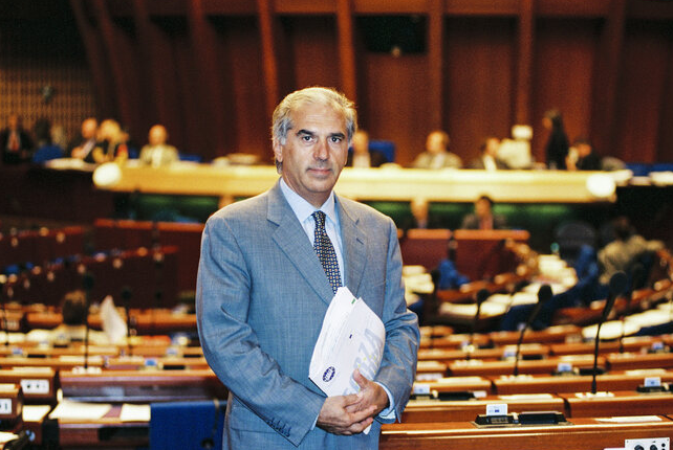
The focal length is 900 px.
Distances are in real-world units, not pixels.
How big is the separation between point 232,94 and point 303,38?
1.54 metres

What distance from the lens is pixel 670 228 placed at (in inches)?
434

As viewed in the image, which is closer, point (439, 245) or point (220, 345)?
point (220, 345)

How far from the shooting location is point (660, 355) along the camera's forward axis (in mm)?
3811

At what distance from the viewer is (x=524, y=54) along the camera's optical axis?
13213 mm

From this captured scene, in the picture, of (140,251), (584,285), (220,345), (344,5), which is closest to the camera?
(220,345)

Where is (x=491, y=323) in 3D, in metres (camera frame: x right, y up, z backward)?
(1.06, -0.68, -6.16)

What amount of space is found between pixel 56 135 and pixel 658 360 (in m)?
14.0

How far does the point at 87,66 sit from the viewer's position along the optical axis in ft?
58.7

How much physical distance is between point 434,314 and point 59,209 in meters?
8.11

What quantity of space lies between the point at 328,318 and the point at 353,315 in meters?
0.06

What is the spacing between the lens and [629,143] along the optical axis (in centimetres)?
1418

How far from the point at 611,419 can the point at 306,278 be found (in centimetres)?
92

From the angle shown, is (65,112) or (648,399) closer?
(648,399)

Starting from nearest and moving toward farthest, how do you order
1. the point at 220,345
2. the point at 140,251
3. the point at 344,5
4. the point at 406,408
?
the point at 220,345 → the point at 406,408 → the point at 140,251 → the point at 344,5

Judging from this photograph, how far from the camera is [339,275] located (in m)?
2.22

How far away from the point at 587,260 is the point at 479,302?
16.3 feet

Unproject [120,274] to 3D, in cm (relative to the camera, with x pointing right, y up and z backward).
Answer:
(-195, -45, -810)

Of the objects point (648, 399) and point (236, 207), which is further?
point (648, 399)

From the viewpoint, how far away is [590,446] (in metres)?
2.26

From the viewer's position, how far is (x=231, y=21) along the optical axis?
1441 cm

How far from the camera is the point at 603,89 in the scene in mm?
13531

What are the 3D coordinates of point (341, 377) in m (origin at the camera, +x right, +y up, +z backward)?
(0.01, -0.35, -2.08)
